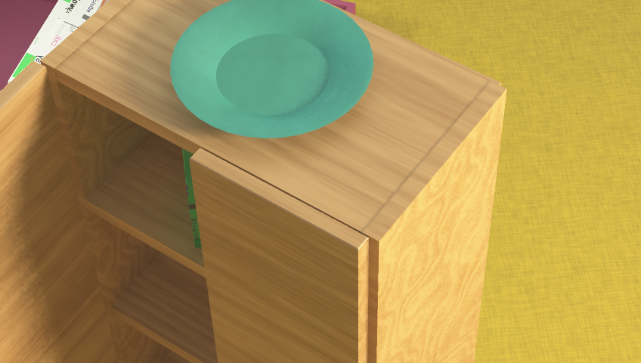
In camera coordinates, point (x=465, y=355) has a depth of 1.37 m.
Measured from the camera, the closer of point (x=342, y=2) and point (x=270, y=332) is point (x=270, y=332).
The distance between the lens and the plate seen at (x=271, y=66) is 1.12 m.
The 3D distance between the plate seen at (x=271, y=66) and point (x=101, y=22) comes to 0.16 m.
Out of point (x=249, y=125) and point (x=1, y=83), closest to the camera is point (x=249, y=125).
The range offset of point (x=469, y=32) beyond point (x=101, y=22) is 0.98 m.
